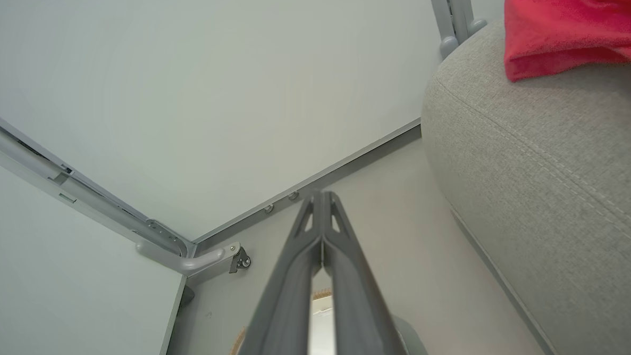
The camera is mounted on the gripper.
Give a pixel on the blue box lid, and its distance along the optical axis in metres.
Can't see any blue box lid
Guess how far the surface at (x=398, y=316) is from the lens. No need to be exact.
0.49 m
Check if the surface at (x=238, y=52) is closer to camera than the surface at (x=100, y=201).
Yes
